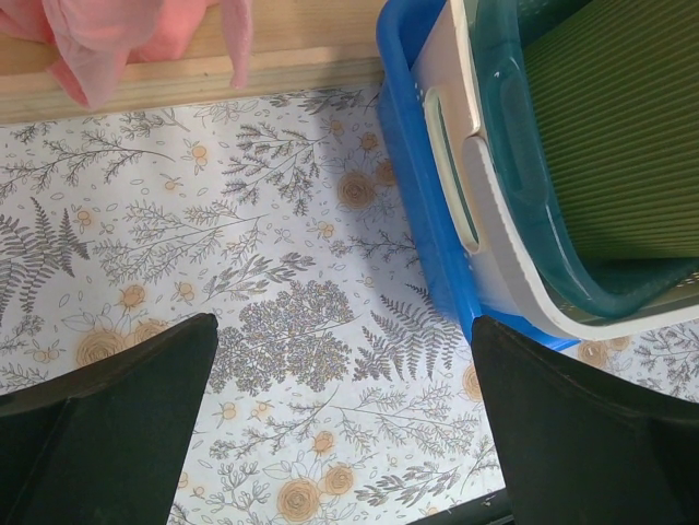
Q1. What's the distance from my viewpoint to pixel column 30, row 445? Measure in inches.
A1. around 2.5 inches

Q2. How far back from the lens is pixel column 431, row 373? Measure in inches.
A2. around 17.2 inches

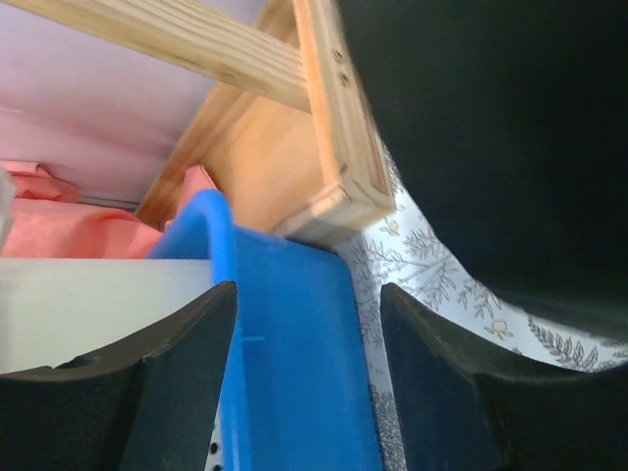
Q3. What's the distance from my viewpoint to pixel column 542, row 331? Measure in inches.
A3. around 7.6 inches

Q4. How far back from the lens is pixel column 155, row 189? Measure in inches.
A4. around 25.1 inches

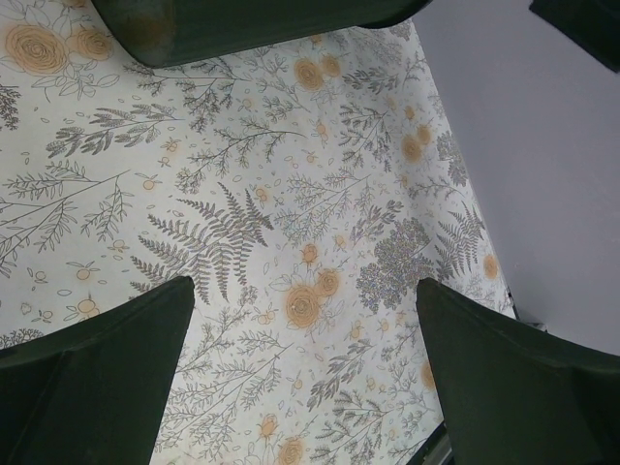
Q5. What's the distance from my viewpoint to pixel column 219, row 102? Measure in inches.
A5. around 14.5 inches

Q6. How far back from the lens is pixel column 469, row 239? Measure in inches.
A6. around 22.9 inches

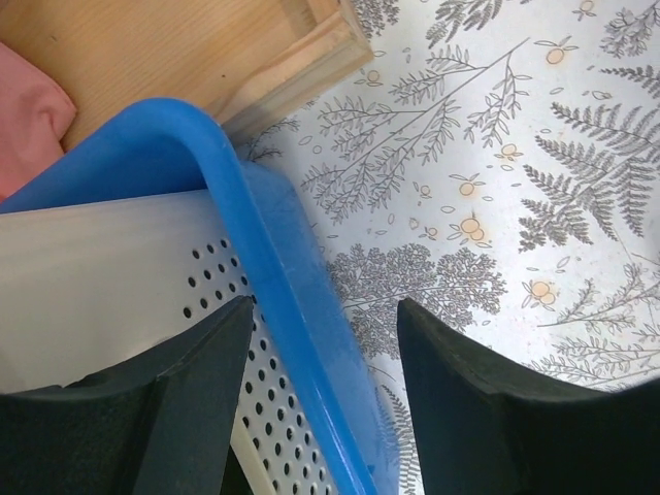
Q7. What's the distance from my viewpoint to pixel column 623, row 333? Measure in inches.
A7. around 9.7 inches

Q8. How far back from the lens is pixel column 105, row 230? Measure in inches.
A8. around 6.7 inches

